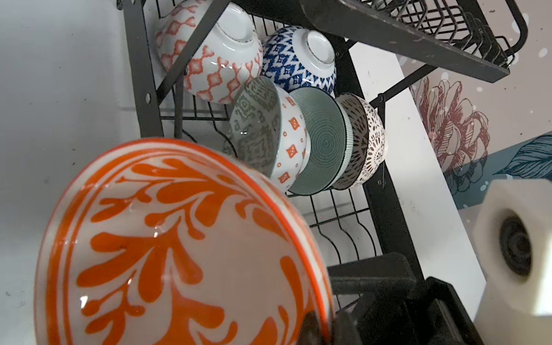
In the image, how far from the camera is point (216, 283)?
140 millimetres

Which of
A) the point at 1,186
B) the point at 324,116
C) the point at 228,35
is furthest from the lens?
the point at 324,116

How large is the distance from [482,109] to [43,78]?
712 mm

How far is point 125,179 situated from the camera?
0.131 m

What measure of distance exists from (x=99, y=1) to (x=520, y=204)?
1.316 ft

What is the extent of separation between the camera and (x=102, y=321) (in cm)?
14.1

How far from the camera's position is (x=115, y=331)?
142mm

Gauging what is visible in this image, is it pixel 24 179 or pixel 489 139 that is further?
pixel 489 139

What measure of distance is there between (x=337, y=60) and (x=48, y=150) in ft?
1.168

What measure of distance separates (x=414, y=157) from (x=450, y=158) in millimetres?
165

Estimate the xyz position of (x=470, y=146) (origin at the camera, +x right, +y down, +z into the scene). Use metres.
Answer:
(0.432, -0.052, 0.653)

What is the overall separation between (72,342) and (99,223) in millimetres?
40

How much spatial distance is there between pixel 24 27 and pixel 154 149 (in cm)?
27.7

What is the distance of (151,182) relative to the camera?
13.3 centimetres

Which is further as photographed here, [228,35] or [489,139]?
[489,139]

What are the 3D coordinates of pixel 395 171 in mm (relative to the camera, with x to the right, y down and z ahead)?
(213, -2, 547)

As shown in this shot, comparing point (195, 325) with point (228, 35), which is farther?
point (228, 35)

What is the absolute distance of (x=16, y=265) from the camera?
0.849ft

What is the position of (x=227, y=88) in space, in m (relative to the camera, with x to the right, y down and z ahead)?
(-0.048, -0.082, 0.338)

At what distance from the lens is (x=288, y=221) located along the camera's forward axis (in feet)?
0.304

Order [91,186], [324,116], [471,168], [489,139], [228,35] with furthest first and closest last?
[471,168] → [489,139] → [324,116] → [228,35] → [91,186]

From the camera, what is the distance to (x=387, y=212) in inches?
16.63

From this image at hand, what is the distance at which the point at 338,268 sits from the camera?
158mm
